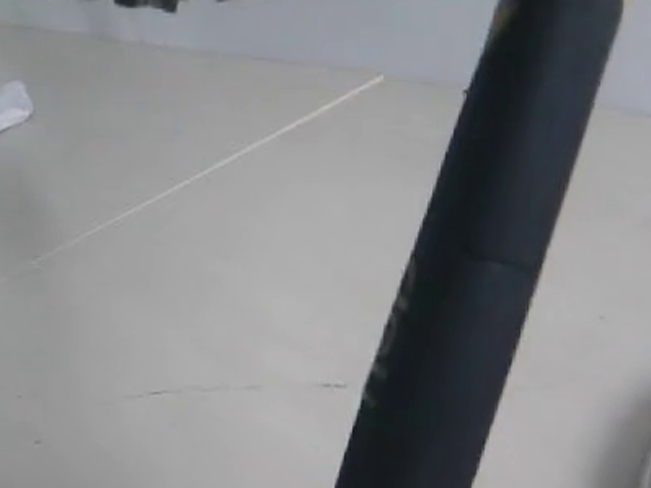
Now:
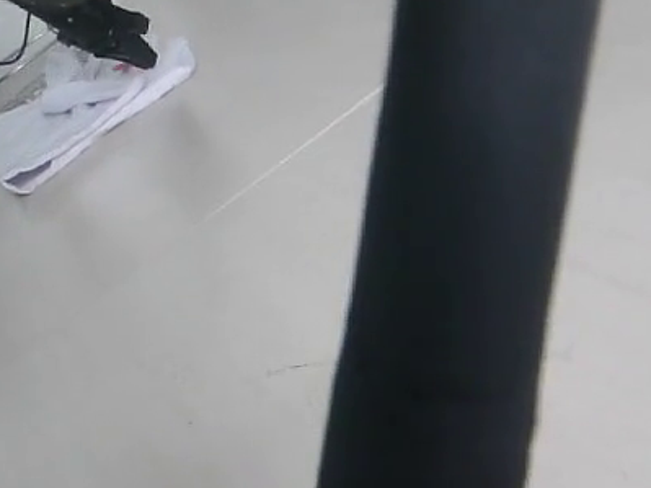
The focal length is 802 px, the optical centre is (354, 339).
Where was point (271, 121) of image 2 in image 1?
[120, 172]
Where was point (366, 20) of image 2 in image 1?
[217, 96]
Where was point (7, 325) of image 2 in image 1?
out of view
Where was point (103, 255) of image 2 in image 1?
out of view
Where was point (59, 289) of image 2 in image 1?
out of view
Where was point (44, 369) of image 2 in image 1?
out of view
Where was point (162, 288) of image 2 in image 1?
out of view
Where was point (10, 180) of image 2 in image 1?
out of view
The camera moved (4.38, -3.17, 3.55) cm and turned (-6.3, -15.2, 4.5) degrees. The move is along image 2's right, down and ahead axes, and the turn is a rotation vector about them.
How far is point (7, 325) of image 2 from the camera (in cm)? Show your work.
Same point in image 1: out of view, so can't triangulate
Estimated depth ≈ 68.0 cm
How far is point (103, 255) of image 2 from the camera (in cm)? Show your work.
Same point in image 1: out of view, so can't triangulate
Estimated depth ≈ 68.6 cm
